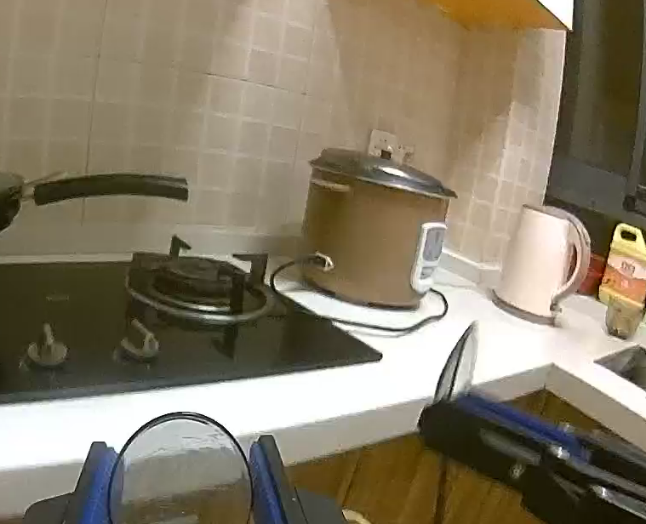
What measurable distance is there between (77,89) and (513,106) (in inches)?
41.19

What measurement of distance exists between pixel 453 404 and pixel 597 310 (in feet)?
4.417

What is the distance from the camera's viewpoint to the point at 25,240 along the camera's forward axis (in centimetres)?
80.4

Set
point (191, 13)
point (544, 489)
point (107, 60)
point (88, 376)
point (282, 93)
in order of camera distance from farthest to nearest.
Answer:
point (282, 93)
point (191, 13)
point (107, 60)
point (88, 376)
point (544, 489)

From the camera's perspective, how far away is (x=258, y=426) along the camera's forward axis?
1.495 feet

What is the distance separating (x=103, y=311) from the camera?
0.610 meters

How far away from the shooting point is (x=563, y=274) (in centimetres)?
107.1

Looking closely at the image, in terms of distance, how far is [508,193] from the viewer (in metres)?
1.353

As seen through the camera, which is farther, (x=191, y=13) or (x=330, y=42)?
(x=330, y=42)

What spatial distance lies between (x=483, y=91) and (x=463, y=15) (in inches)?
8.33

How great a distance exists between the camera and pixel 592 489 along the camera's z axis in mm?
117

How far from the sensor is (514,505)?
90.8cm

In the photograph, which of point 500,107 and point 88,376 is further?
point 500,107

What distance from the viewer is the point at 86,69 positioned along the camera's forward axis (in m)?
0.796

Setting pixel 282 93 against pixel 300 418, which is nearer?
pixel 300 418

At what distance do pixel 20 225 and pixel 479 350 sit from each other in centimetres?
79.6

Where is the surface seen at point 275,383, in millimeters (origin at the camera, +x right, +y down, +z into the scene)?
(-49, 129, 547)

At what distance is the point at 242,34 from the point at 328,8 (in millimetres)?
234

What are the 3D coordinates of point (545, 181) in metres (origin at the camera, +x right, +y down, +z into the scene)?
(0.674, -0.248, 1.460)

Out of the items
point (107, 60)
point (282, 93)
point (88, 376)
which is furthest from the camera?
point (282, 93)

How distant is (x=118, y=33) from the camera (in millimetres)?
814

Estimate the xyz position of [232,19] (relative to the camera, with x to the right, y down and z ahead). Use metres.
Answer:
(-0.150, -0.481, 0.946)

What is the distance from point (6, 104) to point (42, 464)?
2.155ft
